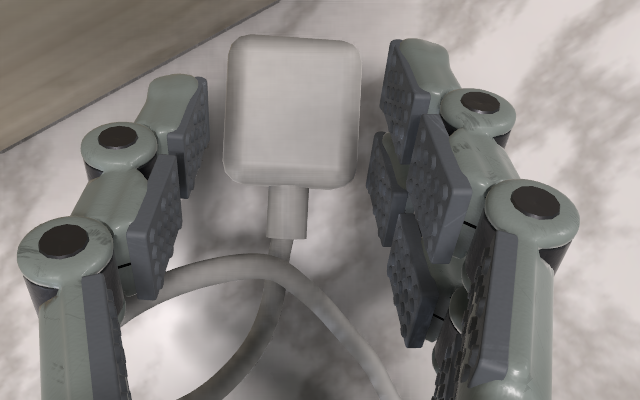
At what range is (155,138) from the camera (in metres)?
0.123

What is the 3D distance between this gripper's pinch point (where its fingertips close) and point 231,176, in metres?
0.022

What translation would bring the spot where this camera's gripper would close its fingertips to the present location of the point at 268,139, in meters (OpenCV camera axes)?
(-0.007, 0.001, 0.007)

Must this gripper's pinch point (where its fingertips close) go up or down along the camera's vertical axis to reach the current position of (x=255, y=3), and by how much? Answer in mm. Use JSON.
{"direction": "up", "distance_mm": 44}

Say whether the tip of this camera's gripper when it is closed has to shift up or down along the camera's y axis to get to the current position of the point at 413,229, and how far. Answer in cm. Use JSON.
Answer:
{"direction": "down", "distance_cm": 2.3}

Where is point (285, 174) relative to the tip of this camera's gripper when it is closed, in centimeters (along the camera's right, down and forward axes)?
(-0.2, 1.0, 0.8)

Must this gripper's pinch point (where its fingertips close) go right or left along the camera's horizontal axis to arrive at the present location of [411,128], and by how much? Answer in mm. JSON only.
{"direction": "right", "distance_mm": 26}

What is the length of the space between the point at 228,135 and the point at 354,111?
3.4 cm

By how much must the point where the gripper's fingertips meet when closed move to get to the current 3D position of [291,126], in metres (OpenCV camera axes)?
(-0.001, -0.002, 0.007)

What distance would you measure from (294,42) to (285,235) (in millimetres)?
50

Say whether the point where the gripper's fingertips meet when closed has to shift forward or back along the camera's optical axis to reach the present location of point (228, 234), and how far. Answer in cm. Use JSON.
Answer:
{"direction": "forward", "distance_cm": 4.8}

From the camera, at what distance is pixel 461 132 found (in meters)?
0.109

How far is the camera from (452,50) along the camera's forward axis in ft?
0.653

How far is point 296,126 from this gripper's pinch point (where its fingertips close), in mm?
7

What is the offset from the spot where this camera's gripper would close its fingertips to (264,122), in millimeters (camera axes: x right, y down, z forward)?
(-8, -3, 6)

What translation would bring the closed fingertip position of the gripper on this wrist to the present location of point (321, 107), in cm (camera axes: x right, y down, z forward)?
(0.7, -0.7, 0.8)

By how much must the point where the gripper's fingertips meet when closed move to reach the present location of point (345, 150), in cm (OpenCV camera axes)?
(1.3, 0.4, 0.9)

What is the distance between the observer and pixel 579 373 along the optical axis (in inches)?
7.91

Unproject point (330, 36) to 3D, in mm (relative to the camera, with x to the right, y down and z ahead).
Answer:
(4, -54, 196)

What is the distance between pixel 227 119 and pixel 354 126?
33 millimetres
